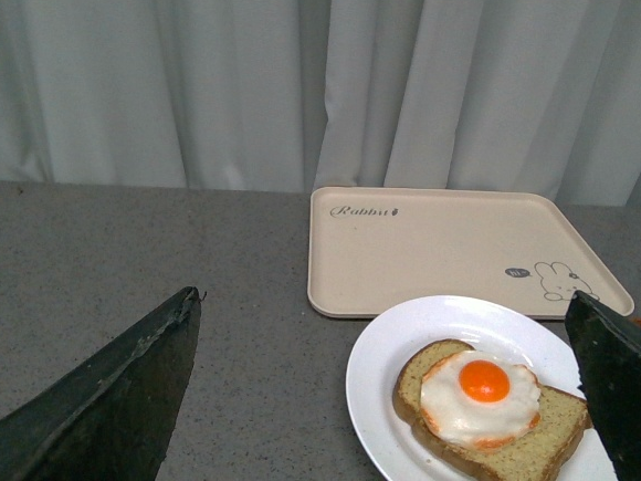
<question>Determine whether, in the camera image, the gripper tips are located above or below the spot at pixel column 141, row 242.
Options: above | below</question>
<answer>below</answer>
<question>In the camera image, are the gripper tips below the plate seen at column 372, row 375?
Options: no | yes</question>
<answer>no</answer>
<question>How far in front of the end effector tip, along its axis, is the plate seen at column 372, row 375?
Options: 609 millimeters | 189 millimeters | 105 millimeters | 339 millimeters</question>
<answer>189 millimeters</answer>
